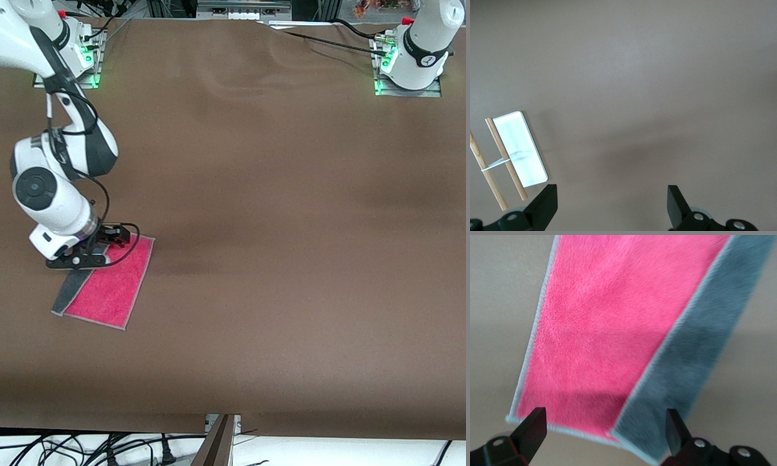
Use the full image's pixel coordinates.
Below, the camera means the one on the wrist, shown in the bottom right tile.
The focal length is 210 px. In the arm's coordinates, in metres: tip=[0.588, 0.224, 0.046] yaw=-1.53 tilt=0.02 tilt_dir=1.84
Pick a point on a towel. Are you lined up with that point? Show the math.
Towel: at (620, 316)
Spot straight below the gripper: (611, 391)
Gap right in the image ≈ 0.010 m
Gap up in the image ≈ 0.076 m
Image right, in the arm's axes = (cos(yaw), sin(yaw)) = (cos(-1.53), sin(-1.53)) = (0.041, -0.999)
Image up, in the arm's axes = (-sin(yaw), cos(yaw)) = (0.999, 0.041)
Move = gap right * image right + gap up * image up = 0.010 * (0.041, -0.999) + 0.076 * (0.999, 0.041) = (0.076, -0.007) m
Goal = tip + move = (0.588, 0.224) + (0.076, -0.007) = (0.664, 0.217) m
Distance to move = sqrt(0.076^2 + (-0.007)^2) = 0.076 m
Lined up (within 0.02 m)? 0.076 >= 0.02, so no
